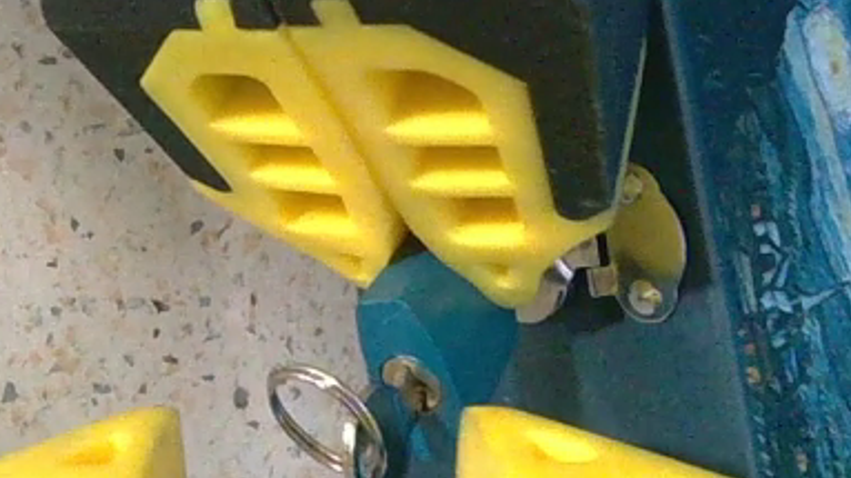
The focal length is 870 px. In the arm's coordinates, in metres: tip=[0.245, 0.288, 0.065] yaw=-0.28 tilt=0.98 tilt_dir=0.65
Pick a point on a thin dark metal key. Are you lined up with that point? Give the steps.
Thin dark metal key: pixel (372, 459)
Where the gripper would land if lowered straight down: (81, 425)
Offset right in the image ≈ 0.012 m
Offset up in the image ≈ -0.002 m
Image right, in the arm's axes = (cos(yaw), sin(yaw)) = (cos(-0.28), sin(-0.28)) = (0.961, -0.276)
Image up, in the arm's axes = (-sin(yaw), cos(yaw)) = (0.276, 0.961)
Move = offset right × image right + offset up × image up = 0.012 × (0.961, -0.276) + (-0.002) × (0.276, 0.961) = (0.011, -0.005) m
New position = tip + move = (0.245, 0.288) + (0.011, -0.005) = (0.256, 0.283) m
Distance to move = √(0.011² + (-0.005)²) = 0.012 m
Lined up (within 0.02 m)? 0.012 < 0.02, so yes
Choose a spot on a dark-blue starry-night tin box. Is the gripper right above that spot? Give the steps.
Dark-blue starry-night tin box: pixel (838, 141)
Where the gripper would land if lowered straight down: (81, 425)
Offset right in the image ≈ 0.106 m
Offset up in the image ≈ 0.046 m
Image right, in the arm's axes = (cos(yaw), sin(yaw)) = (cos(-0.28), sin(-0.28)) = (0.961, -0.276)
Image up, in the arm's axes = (-sin(yaw), cos(yaw)) = (0.276, 0.961)
Move = offset right × image right + offset up × image up = 0.106 × (0.961, -0.276) + 0.046 × (0.276, 0.961) = (0.115, 0.015) m
New position = tip + move = (0.245, 0.288) + (0.115, 0.015) = (0.360, 0.303) m
Distance to move = √(0.115² + 0.015²) = 0.116 m
Lined up (within 0.02 m)? 0.116 ≥ 0.02, so no
